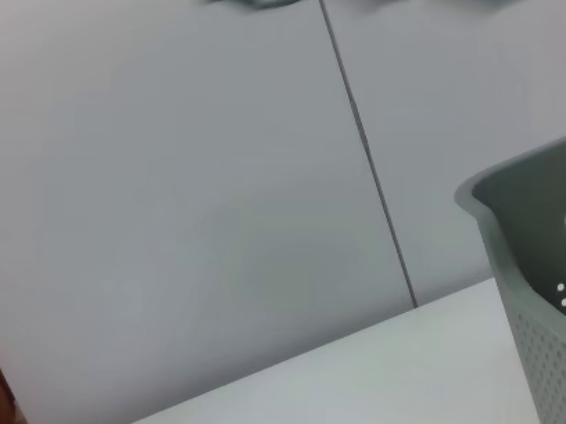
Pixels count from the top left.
camera to the point at 384,175 distance pls
No need to be exact. 78 centimetres
Check: the point at 218,406 nearer than 200 centimetres to camera? Yes
How much distance separates the camera from the point at 301,46? No need to be exact. 74 centimetres
